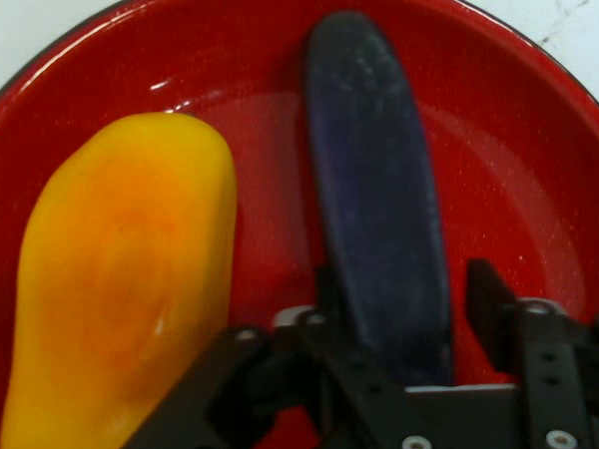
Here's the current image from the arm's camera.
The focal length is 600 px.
Prompt: I need to know: is the point at column 105, row 445 nearer the camera than the point at column 592, row 183 is?
Response: Yes

Prompt: Not the pixel distance, the real one: how far is the point at column 175, row 134 from the point at column 592, row 183? Give it in millimetres. Leave out the unit.
Response: 138

Prompt: distance camera the point at column 175, row 134
Give it in millimetres. Leave out the unit.
Response: 188

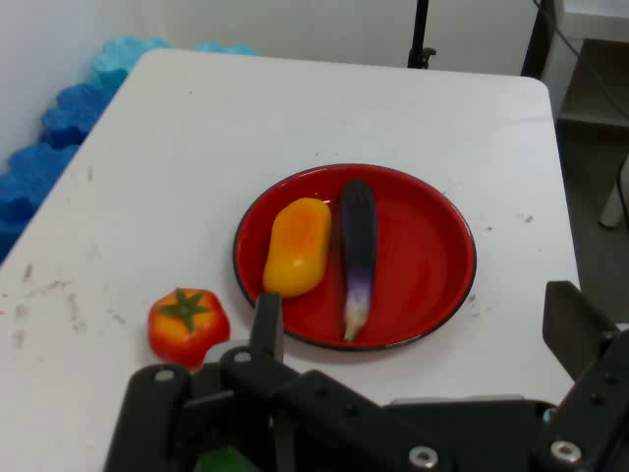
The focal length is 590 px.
Prompt: I need to know: is the point at column 166, row 268 nearer the camera than the point at column 262, row 59 is?
Response: Yes

Prompt: Not the pixel distance, the real one: how far is the point at column 366, row 231 from the point at column 166, row 268? Give it in millimetres. Leave out the unit.
Response: 208

Prompt: distance camera the point at column 461, row 182
Give it in millimetres. Leave out the unit.
Response: 696

